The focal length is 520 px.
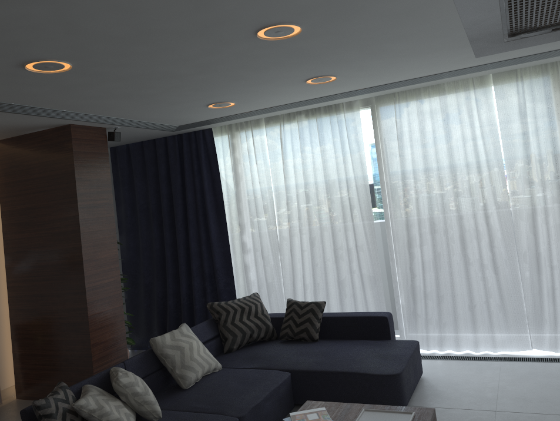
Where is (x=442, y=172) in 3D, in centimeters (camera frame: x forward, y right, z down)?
(500, 157, -36)

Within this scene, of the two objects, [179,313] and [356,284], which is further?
[179,313]

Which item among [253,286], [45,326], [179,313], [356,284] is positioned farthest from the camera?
[179,313]

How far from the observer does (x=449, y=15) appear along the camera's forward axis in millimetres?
2855

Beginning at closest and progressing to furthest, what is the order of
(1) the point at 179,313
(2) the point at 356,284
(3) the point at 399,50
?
(3) the point at 399,50
(2) the point at 356,284
(1) the point at 179,313

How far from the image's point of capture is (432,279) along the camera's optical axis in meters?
5.13

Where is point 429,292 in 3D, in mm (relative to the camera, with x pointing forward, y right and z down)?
(5147, 1462, 797)

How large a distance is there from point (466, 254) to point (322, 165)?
5.48 feet

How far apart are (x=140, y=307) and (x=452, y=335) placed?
3738 millimetres

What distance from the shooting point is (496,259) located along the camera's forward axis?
4815 mm

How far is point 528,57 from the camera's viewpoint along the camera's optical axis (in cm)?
414

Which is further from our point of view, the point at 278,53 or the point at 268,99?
the point at 268,99

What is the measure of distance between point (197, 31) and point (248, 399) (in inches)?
96.7

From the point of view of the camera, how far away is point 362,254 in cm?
543

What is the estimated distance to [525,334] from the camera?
479 cm

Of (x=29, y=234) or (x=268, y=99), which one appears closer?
(x=268, y=99)

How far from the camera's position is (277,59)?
3354 millimetres

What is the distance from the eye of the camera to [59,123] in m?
4.67

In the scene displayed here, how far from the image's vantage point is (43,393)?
5080 millimetres

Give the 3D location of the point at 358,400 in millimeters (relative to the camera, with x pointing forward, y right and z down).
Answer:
(3978, 584, 1401)

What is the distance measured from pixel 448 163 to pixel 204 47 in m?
2.91

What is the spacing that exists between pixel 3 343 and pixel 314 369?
3236mm

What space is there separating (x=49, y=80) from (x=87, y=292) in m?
2.22
